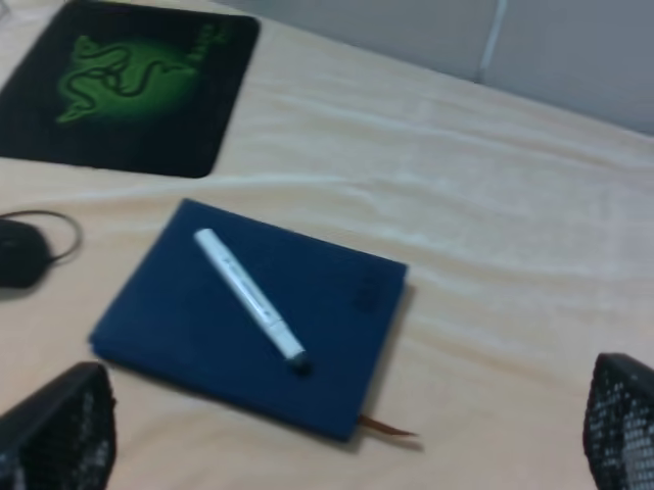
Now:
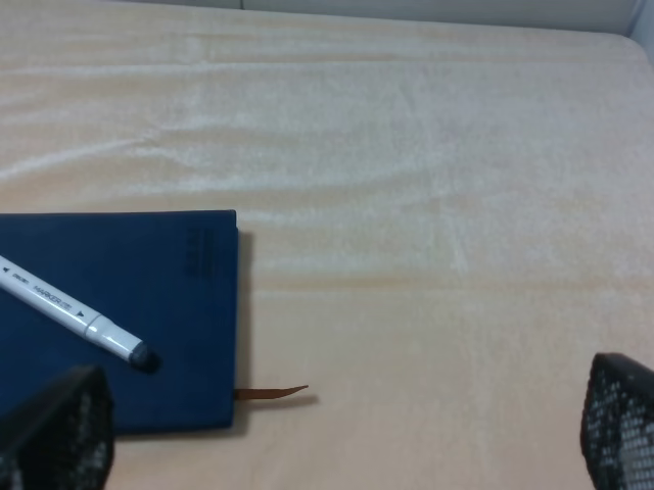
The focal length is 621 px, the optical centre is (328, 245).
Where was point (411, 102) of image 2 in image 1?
[605, 210]
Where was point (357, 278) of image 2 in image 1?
[493, 358]
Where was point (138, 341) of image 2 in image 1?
[299, 349]
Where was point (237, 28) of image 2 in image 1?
[466, 99]
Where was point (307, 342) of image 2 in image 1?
[431, 397]
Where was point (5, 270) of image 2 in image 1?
[227, 261]
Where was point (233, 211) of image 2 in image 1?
[406, 265]
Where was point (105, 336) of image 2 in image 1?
[279, 338]
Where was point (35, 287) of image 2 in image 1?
[242, 281]
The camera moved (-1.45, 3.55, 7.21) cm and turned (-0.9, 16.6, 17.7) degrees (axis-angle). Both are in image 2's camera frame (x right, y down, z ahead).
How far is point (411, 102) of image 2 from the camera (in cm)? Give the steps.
Match in image 1: (605, 210)
Lens distortion: small
With the camera's turn undone = (605, 210) rotated by (0.9, -16.6, -17.7) degrees = (389, 153)
Shift in y = 153 - 102 = 51 px
Pixels from centre = 153 - 245 = -92 px
Depth = (focal length * move down - pixels from centre * move ahead) / shift = (621 * 3.55 - (-92) * 7.21) / 51 = (2204.55 - (-663.32)) / 51 = 2867.87 / 51 = 56.2 cm
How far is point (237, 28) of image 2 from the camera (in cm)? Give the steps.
Match in image 1: (466, 99)
Lens distortion: small
With the camera's turn undone = (466, 99) rotated by (0.9, -16.6, -17.7) degrees = (235, 83)
Shift in y = 83 - 28 = 55 px
Pixels from centre = 83 - 245 = -162 px
Depth = (focal length * move down - pixels from centre * move ahead) / shift = (621 * 3.55 - (-162) * 7.21) / 55 = (2204.55 - (-1168.02)) / 55 = 3372.57 / 55 = 61.3 cm
